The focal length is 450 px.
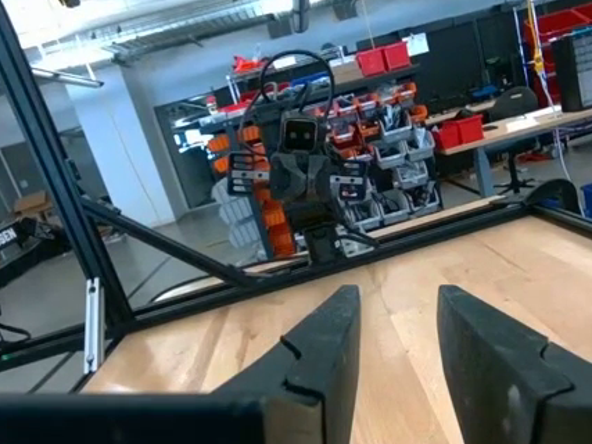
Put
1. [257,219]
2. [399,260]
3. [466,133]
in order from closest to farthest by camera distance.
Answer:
1. [399,260]
2. [466,133]
3. [257,219]

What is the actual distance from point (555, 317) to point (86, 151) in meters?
5.896

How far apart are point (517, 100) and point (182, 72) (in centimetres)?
386.5

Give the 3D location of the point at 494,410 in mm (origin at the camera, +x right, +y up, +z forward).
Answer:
(32, -31, 69)

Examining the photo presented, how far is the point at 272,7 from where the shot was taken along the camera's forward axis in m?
5.006

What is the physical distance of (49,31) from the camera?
4.820m

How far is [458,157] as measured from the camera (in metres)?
2.495

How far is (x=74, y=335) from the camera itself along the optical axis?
0.807 meters

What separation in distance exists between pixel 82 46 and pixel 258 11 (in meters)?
1.972

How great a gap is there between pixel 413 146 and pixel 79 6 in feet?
13.413

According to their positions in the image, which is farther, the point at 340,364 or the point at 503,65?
the point at 503,65

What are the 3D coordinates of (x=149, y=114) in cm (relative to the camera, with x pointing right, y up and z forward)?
(-169.3, 125.8, 551.3)

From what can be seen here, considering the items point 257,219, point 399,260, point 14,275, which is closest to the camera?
point 399,260

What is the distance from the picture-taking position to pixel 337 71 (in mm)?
2218

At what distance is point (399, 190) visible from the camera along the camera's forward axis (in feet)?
7.592

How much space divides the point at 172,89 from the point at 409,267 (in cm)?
528.5

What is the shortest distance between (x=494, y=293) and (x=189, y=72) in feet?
17.763

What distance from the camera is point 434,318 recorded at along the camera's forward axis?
510 mm

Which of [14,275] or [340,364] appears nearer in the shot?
[340,364]

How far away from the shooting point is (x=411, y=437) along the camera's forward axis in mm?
348

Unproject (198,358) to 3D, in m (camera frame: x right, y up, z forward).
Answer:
(-0.126, -0.181, 0.612)

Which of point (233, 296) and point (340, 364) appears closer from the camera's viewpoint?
point (340, 364)

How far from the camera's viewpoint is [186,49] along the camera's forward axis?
5.365 meters
